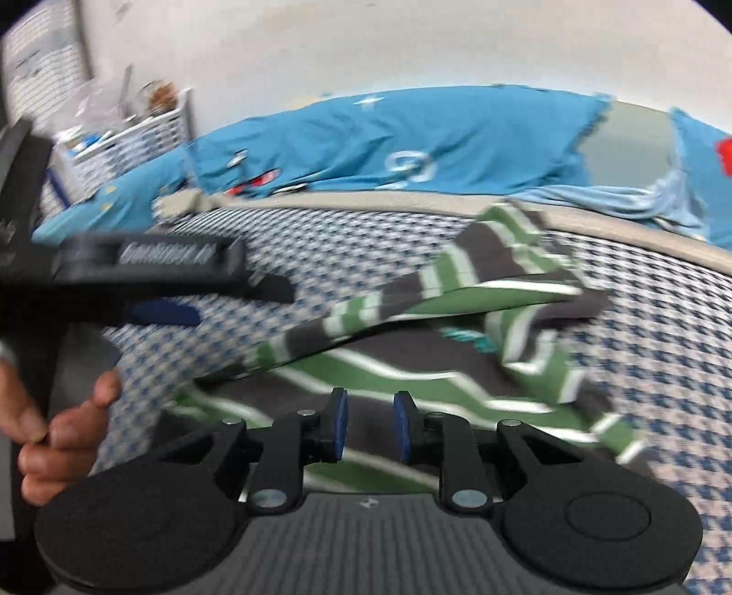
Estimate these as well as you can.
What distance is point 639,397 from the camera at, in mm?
Roughly 182 mm from the viewpoint.
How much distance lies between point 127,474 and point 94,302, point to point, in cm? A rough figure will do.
Somewhere around 9 cm.
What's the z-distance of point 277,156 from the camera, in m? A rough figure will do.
Maybe 0.58 m.
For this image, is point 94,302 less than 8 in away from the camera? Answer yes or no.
yes
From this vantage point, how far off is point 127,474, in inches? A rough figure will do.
About 2 in from the camera.
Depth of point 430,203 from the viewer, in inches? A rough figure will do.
17 in.
